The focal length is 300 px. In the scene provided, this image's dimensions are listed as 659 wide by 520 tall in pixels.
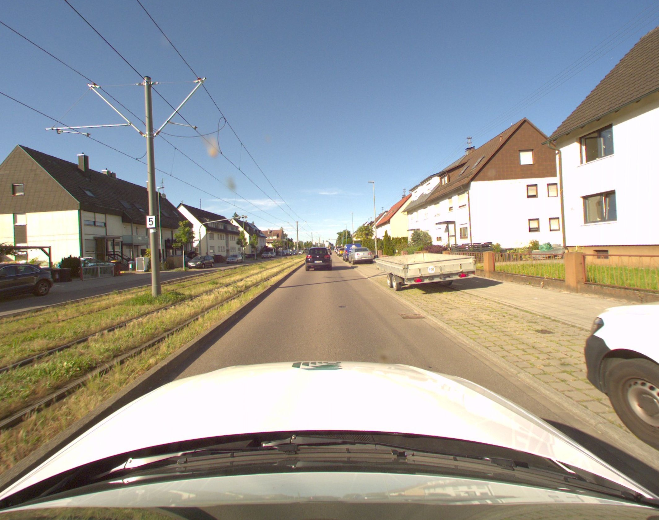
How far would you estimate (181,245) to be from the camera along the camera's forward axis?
2872cm

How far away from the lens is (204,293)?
33.4ft

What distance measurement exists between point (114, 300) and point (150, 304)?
201 centimetres

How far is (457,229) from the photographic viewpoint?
1078 inches

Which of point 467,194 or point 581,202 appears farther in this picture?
point 467,194

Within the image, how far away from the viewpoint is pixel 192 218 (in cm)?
5658

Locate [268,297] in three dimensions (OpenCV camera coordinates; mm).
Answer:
(-1997, 1190, 9696)

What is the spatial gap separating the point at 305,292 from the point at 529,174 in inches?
900

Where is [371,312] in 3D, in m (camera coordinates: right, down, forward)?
(0.98, 1.22, 7.23)

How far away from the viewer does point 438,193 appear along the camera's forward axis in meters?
31.0

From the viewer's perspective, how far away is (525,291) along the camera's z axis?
8.37m

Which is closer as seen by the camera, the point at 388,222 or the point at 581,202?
the point at 581,202

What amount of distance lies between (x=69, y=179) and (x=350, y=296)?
34.9m

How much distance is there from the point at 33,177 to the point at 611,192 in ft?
139

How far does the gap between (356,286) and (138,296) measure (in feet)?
26.4

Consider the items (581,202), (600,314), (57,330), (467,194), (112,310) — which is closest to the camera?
(600,314)

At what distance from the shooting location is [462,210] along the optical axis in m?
26.3

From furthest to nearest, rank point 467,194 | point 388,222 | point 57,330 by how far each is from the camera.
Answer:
point 388,222, point 467,194, point 57,330

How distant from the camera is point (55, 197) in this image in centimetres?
2656

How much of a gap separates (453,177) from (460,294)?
24862mm

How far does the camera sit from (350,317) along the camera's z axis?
6.68m

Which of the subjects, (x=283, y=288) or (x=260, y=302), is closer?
(x=260, y=302)

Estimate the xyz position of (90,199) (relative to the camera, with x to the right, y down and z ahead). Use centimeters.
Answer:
(-2459, -614, 2925)
